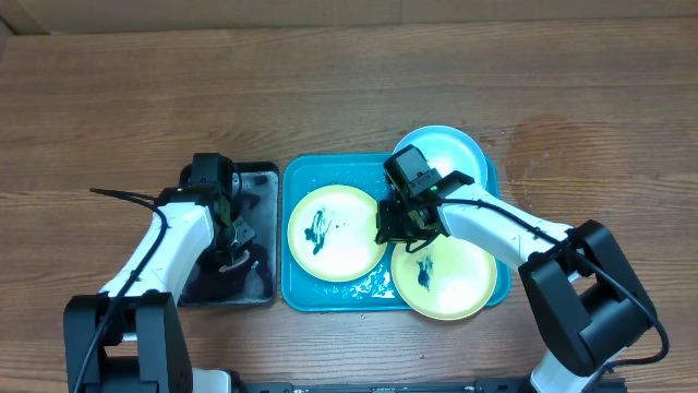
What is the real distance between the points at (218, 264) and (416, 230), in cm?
31.6
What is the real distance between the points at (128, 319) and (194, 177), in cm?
27.8
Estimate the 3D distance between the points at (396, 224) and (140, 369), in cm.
46.8
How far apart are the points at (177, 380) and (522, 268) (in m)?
0.338
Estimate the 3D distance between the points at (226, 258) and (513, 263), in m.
0.451
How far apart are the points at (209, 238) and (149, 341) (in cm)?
19.8
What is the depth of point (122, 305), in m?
0.458
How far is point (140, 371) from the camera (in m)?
0.435
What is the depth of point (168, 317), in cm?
44.0
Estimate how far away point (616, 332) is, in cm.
46.5
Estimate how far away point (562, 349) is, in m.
0.488
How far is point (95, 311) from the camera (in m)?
0.436
